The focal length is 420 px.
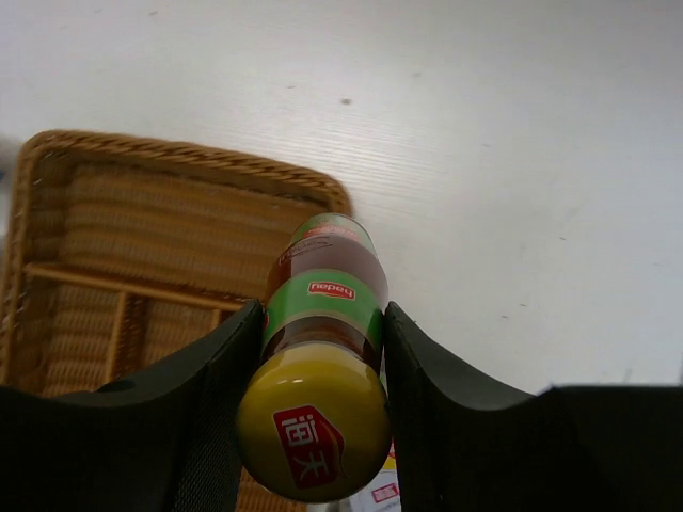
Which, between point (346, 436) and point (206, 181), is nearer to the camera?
point (346, 436)

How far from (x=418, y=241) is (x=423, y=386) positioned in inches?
13.75

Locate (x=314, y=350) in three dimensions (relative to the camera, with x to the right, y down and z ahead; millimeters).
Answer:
(-6, 21, 98)

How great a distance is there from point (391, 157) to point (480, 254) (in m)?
0.13

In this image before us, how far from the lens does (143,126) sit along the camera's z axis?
41.2 cm

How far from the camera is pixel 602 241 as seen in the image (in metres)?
0.42

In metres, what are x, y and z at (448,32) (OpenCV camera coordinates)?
(0.105, -0.226, 0.408)

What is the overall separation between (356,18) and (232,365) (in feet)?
1.34

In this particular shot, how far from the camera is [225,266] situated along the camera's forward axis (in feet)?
1.36

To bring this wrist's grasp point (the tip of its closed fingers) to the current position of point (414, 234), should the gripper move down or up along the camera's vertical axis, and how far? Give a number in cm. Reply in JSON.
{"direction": "up", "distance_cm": 4.5}

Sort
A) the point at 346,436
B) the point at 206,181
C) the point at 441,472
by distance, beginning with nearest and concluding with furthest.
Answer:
the point at 441,472, the point at 346,436, the point at 206,181

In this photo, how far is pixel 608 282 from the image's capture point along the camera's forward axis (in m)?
0.42

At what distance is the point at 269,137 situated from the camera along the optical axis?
0.41 meters

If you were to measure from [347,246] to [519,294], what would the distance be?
1.053ft

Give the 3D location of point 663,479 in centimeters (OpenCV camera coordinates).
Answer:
(2.3, 1.6, 3.0)

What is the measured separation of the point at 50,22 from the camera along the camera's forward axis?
406mm

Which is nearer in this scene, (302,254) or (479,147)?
(302,254)

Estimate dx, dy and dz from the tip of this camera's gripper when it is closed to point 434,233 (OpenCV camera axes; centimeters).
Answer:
(9.9, -4.6, 26.8)

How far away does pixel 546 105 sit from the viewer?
0.41 meters

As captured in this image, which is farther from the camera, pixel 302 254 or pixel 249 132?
pixel 249 132

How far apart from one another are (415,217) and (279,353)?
33.6 cm

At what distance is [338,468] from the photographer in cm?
9.7

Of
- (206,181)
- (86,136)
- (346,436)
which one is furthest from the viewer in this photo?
(206,181)

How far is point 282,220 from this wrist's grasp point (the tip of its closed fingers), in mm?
271

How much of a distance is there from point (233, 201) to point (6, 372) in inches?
9.91

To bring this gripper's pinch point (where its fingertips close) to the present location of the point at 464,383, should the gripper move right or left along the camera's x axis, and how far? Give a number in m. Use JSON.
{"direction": "right", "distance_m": 0.029}

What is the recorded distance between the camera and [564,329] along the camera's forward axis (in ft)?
1.39
